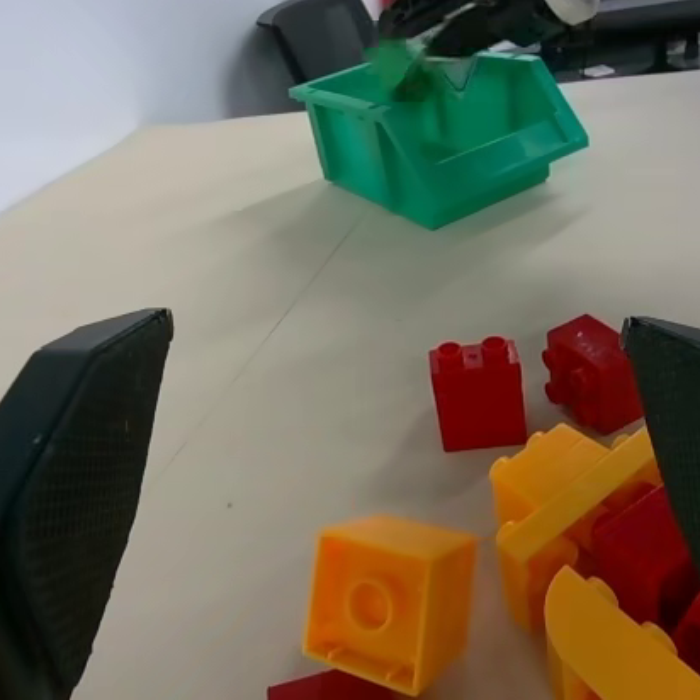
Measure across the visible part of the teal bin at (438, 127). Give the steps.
Physical span ≈ 19.4 cm
Edge pixels: (323, 174), (553, 81)
Span in the image = sqrt((553 - 323)^2 + (174 - 81)^2) = 248 px
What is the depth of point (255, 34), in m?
0.984
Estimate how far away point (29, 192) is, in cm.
70.4
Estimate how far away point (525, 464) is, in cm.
21.0
